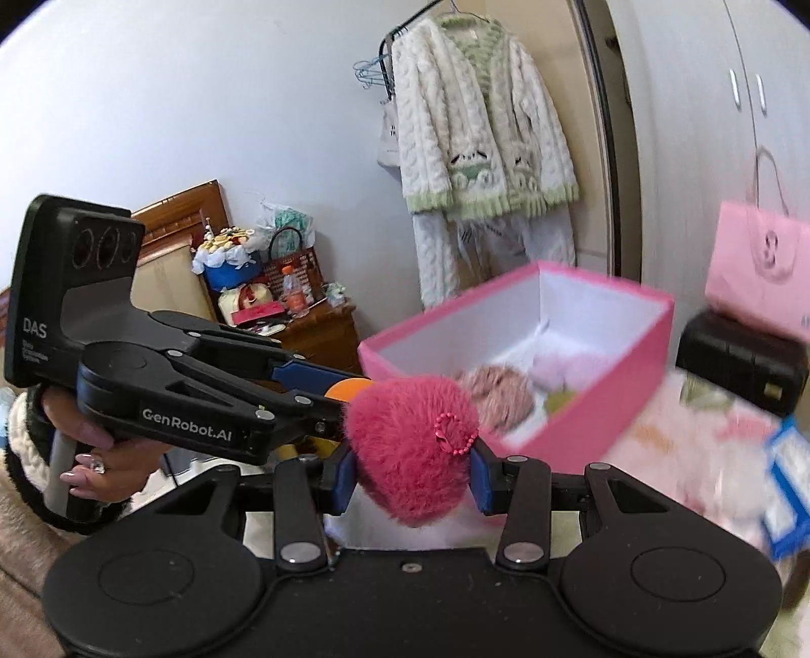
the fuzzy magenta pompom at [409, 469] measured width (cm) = 4.2
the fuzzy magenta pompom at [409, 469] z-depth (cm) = 11.8
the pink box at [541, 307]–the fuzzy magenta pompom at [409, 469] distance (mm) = 450
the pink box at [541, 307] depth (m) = 0.513
